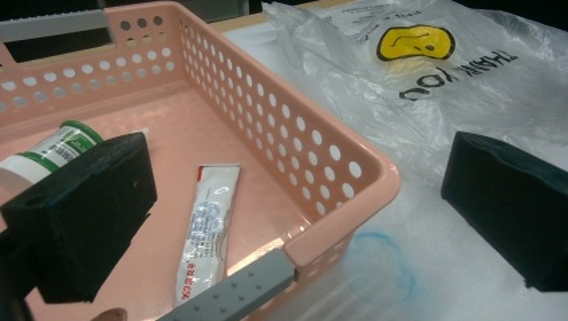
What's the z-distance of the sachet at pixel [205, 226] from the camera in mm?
182 mm
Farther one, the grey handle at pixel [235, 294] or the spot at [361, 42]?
the spot at [361, 42]
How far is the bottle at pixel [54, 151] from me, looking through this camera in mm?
193 mm
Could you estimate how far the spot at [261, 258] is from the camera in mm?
95 mm
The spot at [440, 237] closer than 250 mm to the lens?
yep
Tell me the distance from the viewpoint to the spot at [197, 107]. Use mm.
297 mm
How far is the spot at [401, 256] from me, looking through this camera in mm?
188 mm
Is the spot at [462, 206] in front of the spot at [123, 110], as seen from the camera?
yep
